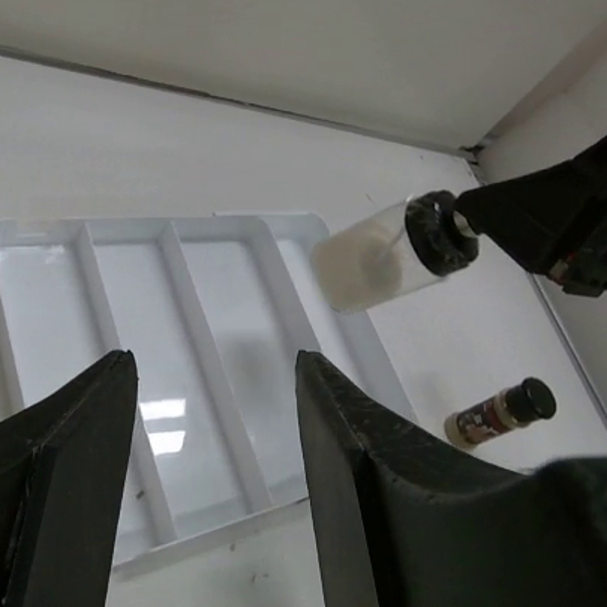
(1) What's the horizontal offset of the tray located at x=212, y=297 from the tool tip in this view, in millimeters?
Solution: Left 17 millimeters
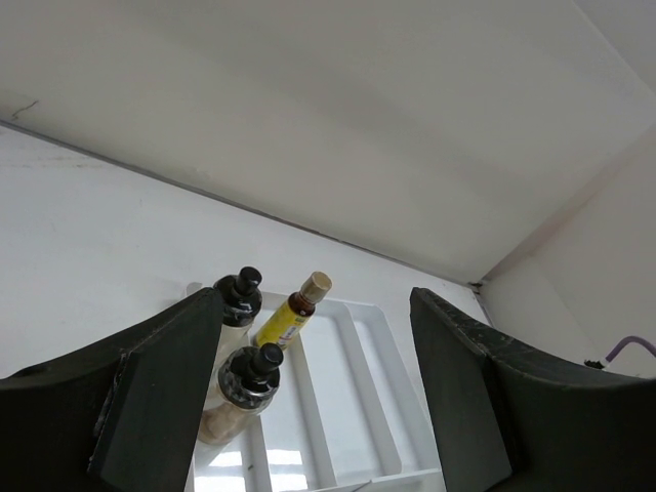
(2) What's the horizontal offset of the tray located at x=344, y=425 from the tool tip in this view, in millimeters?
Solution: Right 25 millimeters
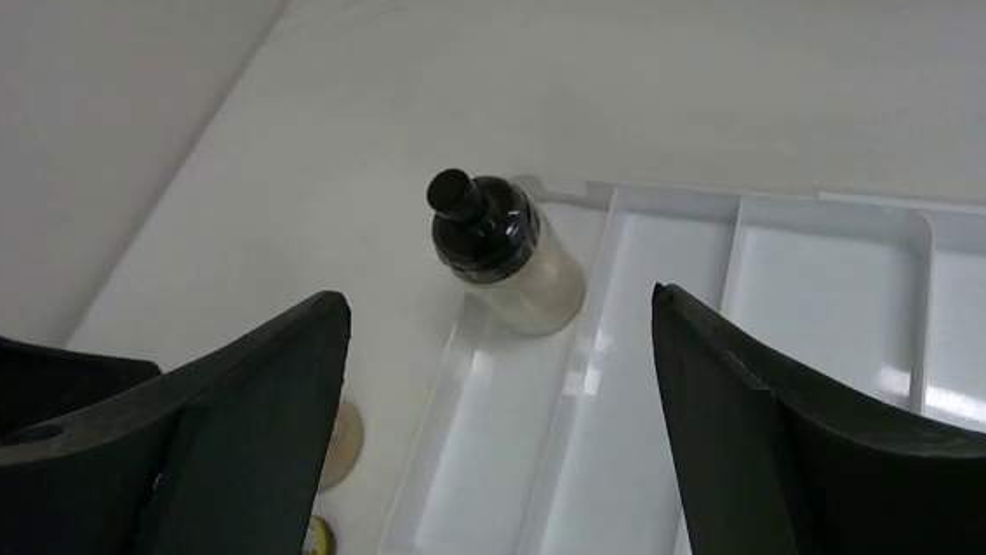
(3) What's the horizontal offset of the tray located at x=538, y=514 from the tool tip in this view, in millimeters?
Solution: Right 14 millimeters
